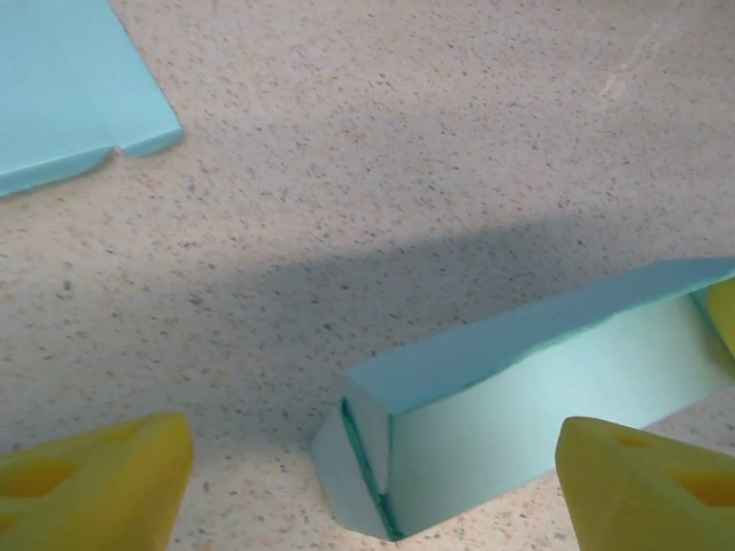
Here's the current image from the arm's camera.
is the surface at x=309, y=434 more distant from the lens than the surface at x=544, y=269
Yes or no?
no
Give me the depth of the surface at x=580, y=60.
40.5 cm
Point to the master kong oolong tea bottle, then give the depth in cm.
not found
I need to know which of the surface at x=265, y=436 and the paper box at x=540, y=379 is farther from the camera.
the surface at x=265, y=436
